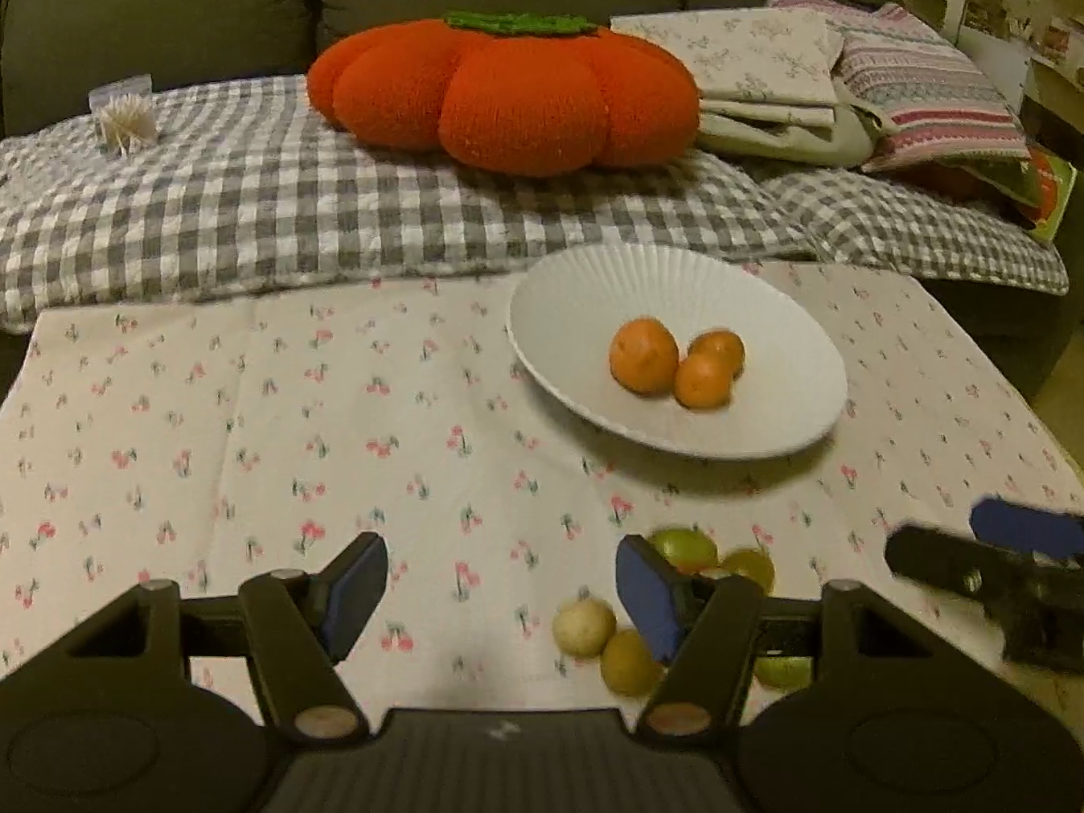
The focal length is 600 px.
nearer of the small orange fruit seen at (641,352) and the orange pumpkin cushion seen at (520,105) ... the small orange fruit
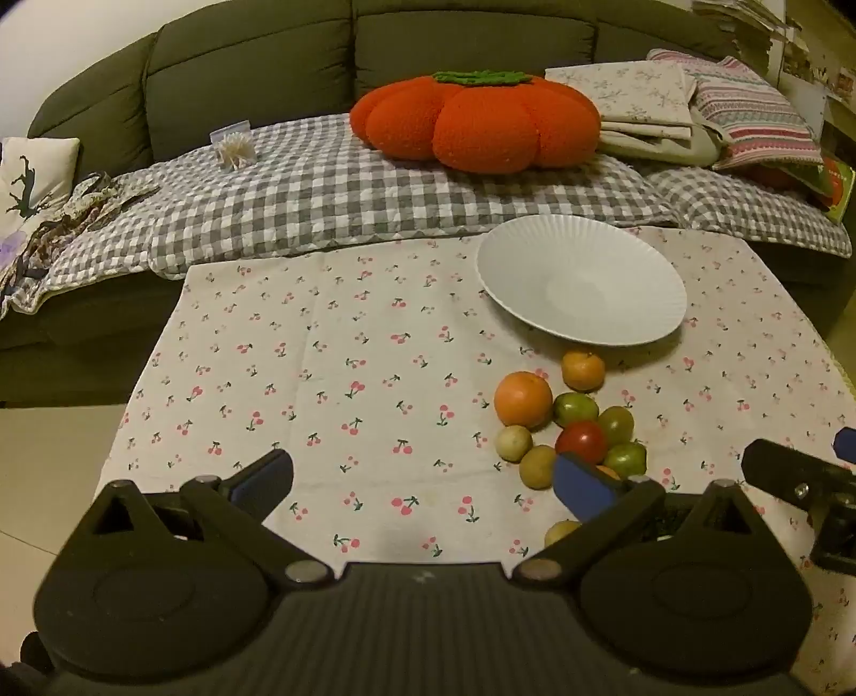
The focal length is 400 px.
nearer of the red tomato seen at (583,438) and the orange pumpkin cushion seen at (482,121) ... the red tomato
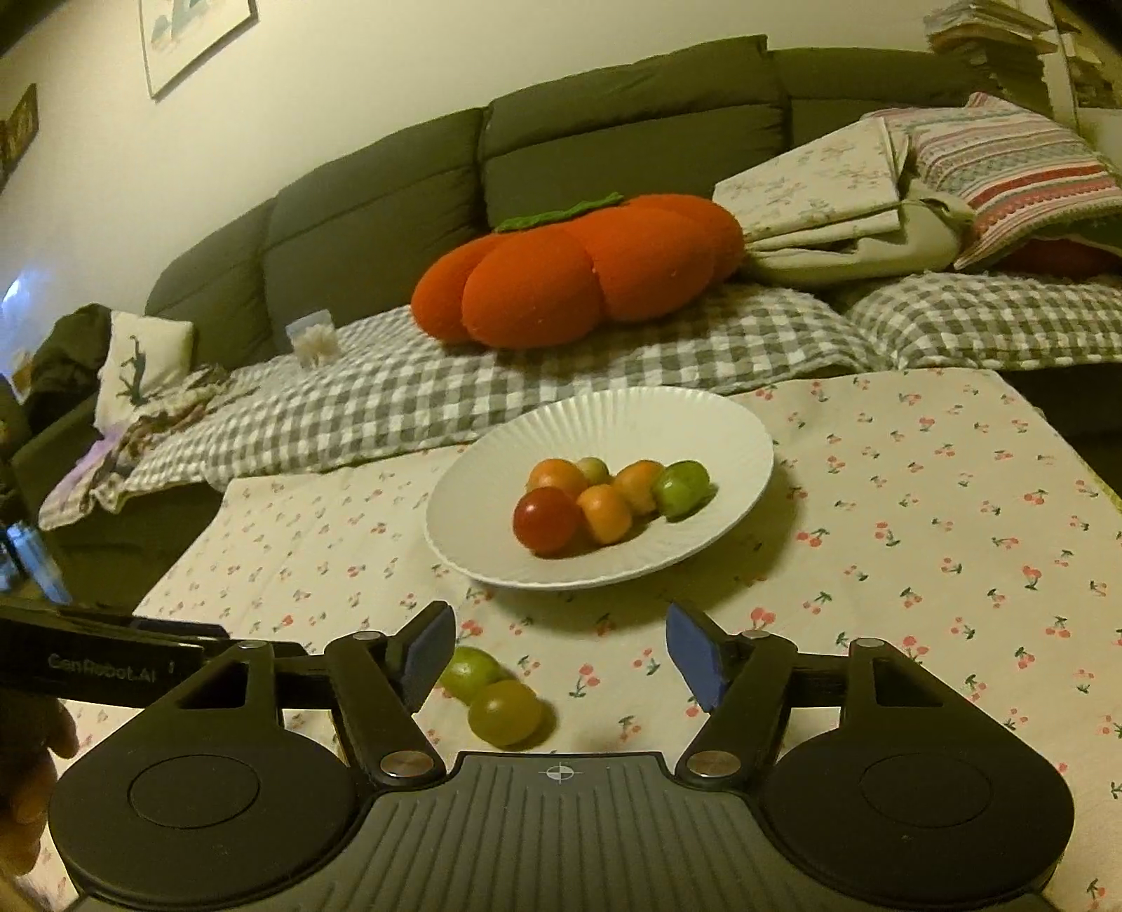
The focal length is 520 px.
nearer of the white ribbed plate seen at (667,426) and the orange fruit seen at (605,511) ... the orange fruit
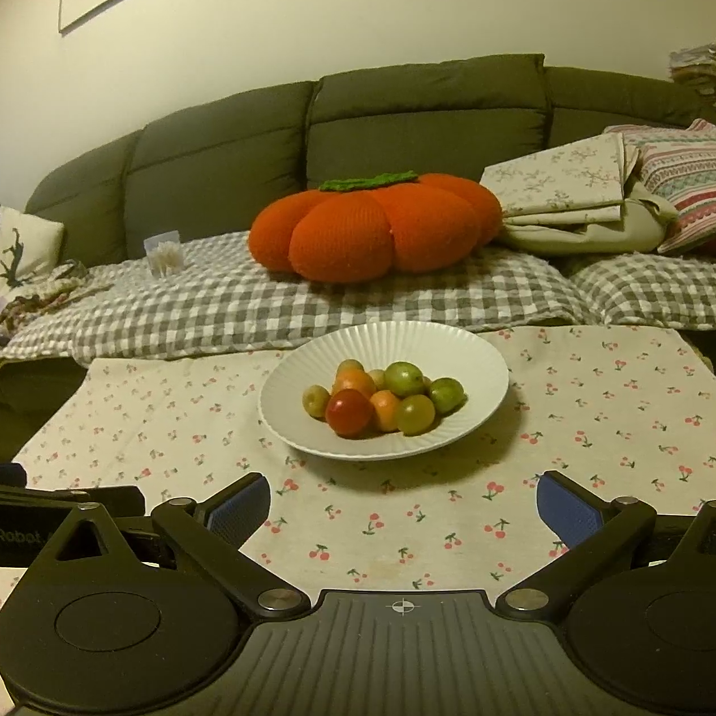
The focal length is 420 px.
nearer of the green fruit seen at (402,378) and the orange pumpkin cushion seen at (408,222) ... the green fruit
